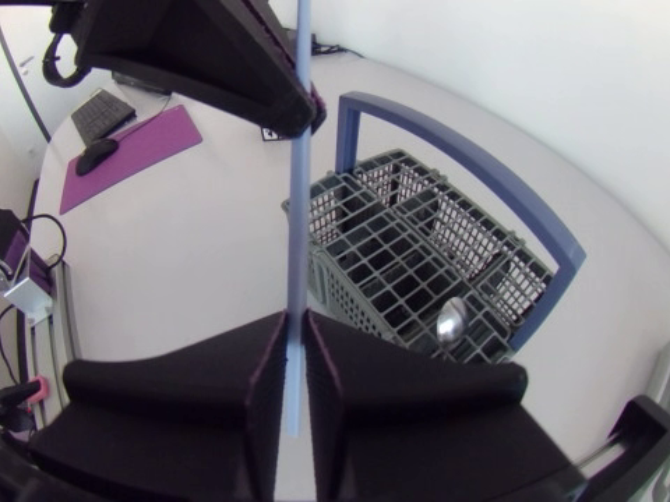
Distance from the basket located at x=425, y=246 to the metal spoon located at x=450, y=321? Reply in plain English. Around 7.5 cm, point to point.
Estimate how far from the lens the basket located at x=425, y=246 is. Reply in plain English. About 24.4 cm.
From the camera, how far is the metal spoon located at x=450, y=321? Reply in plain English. Somewhere near 18.6 cm.
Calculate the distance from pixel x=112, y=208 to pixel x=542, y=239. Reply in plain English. Roughly 60.4 cm.
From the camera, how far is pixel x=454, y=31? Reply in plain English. It's roughly 56.9 cm from the lens.
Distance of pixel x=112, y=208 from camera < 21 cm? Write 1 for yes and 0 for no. 0
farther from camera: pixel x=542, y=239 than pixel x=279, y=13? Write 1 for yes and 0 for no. 0
